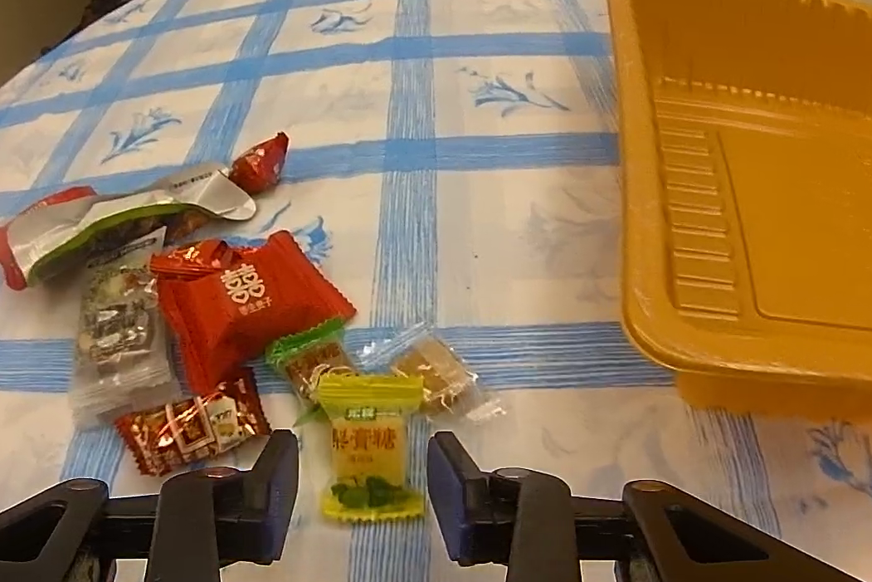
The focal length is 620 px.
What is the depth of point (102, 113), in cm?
39.3
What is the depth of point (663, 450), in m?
0.179
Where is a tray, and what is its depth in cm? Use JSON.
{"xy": [825, 185], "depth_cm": 24.2}
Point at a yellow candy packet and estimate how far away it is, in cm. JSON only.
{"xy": [368, 410], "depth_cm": 18.4}
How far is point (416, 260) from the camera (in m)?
0.252
